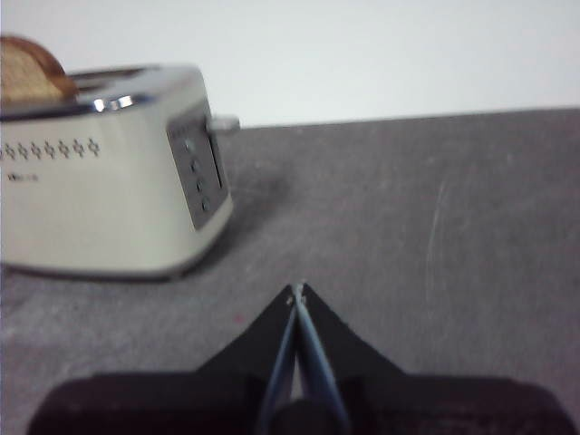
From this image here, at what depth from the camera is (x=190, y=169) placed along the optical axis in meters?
0.377

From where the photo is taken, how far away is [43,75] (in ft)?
1.091

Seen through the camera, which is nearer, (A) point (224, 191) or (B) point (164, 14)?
(A) point (224, 191)

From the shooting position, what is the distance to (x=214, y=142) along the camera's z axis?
1.360 ft

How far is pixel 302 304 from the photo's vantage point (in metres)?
0.113

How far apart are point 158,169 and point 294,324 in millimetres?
270

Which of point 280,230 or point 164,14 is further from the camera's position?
point 164,14

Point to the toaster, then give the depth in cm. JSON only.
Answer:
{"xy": [100, 173], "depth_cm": 33.3}

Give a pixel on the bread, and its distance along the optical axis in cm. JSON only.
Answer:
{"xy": [27, 72], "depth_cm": 33.3}

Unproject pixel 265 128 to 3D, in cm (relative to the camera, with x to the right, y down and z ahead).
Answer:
(-6.2, -17.4, 80.7)

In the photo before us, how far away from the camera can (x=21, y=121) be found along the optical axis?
0.323m

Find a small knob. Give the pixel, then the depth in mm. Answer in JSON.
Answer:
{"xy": [226, 124], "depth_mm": 390}

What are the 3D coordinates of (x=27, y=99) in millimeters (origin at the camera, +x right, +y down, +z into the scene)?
(-224, -97, 341)

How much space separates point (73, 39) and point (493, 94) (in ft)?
2.549

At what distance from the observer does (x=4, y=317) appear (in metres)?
0.384

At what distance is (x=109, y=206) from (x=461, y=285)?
0.308m

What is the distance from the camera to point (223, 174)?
44.1 centimetres

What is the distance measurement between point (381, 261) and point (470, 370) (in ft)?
0.440

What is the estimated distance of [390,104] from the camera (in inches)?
29.50

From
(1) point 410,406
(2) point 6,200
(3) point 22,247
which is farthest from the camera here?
(3) point 22,247
